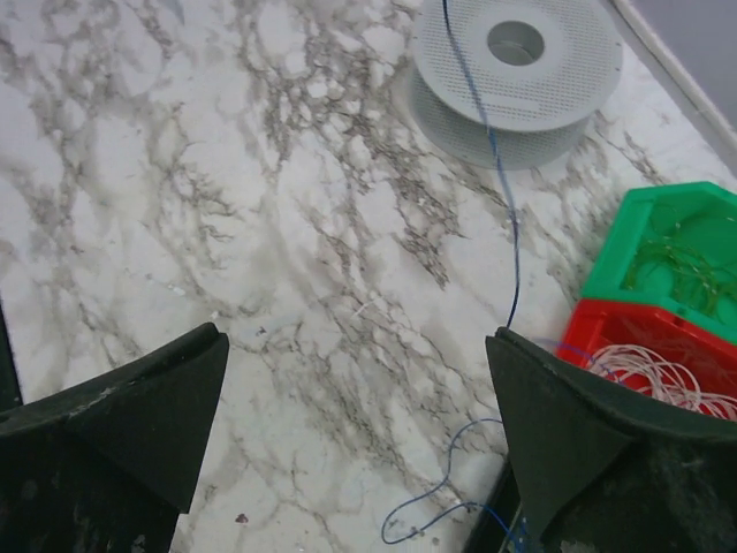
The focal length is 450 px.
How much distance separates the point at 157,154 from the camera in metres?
0.460

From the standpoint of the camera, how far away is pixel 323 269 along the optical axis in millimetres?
423

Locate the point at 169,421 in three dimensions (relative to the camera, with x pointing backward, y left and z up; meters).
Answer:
(-0.110, 0.050, -0.035)

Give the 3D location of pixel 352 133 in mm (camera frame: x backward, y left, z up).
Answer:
(-469, 20, 152)

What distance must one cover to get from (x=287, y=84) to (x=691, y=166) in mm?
432

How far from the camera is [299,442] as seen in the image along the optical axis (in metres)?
0.377

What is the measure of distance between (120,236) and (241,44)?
25.3cm

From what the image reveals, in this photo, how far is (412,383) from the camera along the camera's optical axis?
39.2 centimetres

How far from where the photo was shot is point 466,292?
1.367 feet

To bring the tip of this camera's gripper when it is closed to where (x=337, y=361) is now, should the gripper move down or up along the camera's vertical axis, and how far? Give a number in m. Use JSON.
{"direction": "down", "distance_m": 0.052}

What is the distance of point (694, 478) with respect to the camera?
54 millimetres

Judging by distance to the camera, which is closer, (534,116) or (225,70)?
(534,116)

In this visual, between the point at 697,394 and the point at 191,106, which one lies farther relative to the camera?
the point at 191,106

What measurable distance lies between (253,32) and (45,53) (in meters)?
0.233

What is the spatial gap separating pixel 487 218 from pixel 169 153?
1.077 feet

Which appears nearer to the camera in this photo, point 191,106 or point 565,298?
point 565,298

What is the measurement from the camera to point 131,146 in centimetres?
46.3

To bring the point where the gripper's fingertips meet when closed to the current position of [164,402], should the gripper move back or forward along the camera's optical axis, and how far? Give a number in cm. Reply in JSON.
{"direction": "back", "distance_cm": 4.2}

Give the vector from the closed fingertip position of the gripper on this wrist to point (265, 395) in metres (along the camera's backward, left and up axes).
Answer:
(-0.239, 0.086, -0.080)

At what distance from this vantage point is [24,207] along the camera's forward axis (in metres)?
0.442

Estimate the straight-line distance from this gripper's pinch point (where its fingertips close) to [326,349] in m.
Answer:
0.257

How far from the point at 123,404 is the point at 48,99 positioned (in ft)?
1.765

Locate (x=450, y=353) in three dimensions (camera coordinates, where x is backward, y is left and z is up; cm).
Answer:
(-40.0, -7.0, -6.5)

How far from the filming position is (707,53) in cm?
47.2

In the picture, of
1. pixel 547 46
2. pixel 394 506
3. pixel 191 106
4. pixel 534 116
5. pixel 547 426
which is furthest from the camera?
pixel 191 106

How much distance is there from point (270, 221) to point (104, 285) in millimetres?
164

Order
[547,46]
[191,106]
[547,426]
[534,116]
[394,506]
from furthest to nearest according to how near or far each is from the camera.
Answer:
[191,106] > [547,46] > [534,116] > [394,506] > [547,426]
